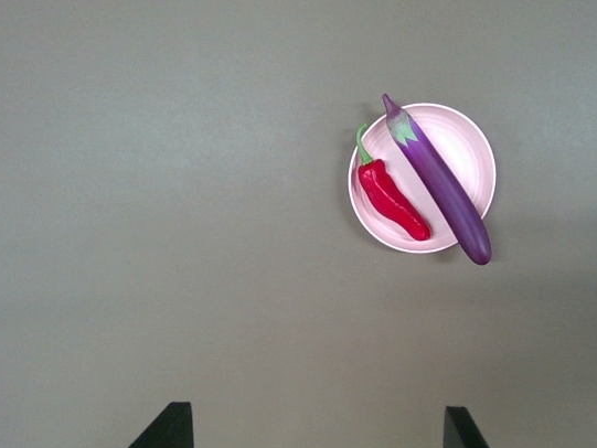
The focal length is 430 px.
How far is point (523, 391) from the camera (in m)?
0.67
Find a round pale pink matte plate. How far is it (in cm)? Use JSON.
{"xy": [450, 131], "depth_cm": 57.8}
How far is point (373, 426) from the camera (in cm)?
68.8
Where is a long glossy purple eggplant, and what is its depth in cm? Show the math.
Position in the image: (458, 210)
Opposite edges: (384, 94), (489, 260)
Size in the image = sqrt((489 - 384)**2 + (260 - 94)**2) = 196 px
True size ~ 25.1 cm
Distance from the camera = focal length * true size / size in the image = 430 * 25.1 / 196 = 55.1 cm
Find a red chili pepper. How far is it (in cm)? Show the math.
Position in the image: (377, 182)
Opposite edges: (356, 145), (415, 238)
Size in the image = sqrt((415 - 356)**2 + (238 - 145)**2) = 110 px
True size ~ 14.8 cm
Distance from the camera = focal length * true size / size in the image = 430 * 14.8 / 110 = 57.9 cm
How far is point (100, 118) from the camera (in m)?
0.59
